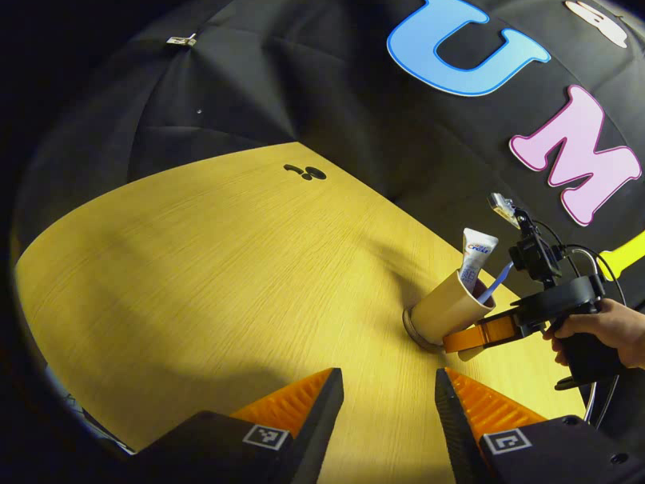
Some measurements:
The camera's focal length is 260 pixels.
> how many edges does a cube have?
12 edges
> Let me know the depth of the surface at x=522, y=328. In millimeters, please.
Approximately 190 millimeters
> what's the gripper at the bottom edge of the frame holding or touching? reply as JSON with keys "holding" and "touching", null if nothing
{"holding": null, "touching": null}
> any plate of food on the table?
No, no food or plate
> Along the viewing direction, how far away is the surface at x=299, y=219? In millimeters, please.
Approximately 392 millimeters
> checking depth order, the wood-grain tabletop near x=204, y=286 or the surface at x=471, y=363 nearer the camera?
The wood-grain tabletop near x=204, y=286
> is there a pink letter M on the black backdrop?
Yes, there is
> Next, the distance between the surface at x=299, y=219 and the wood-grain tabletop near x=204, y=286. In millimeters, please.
Approximately 200 millimeters
